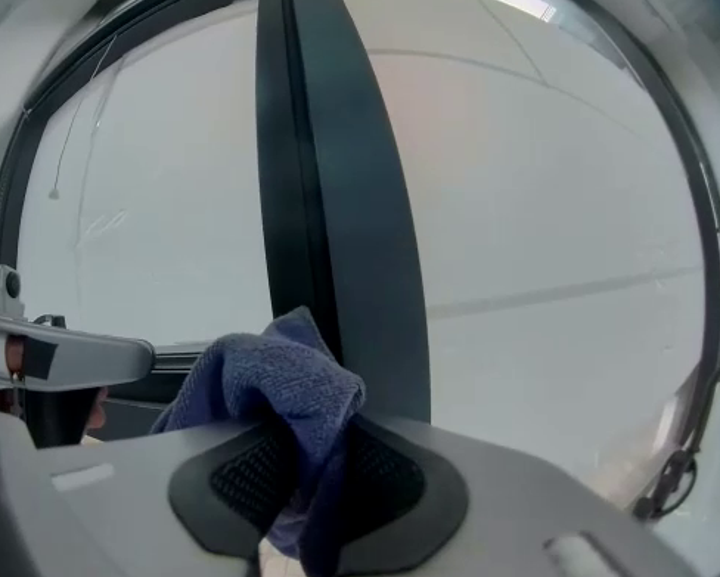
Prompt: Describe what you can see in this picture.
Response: A grey gripper with black textured pads holds a bluish-purple cloth in front of large pale window panes separated by a dark vertical frame, with part of another grey device and some fingers visible at the left.

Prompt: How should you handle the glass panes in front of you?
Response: Wipe them gently with light, even pressure, and keep the hard gripper parts from knocking against them.

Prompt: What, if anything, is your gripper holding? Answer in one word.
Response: Cloth

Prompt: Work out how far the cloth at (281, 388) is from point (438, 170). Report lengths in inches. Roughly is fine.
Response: ~11 in.

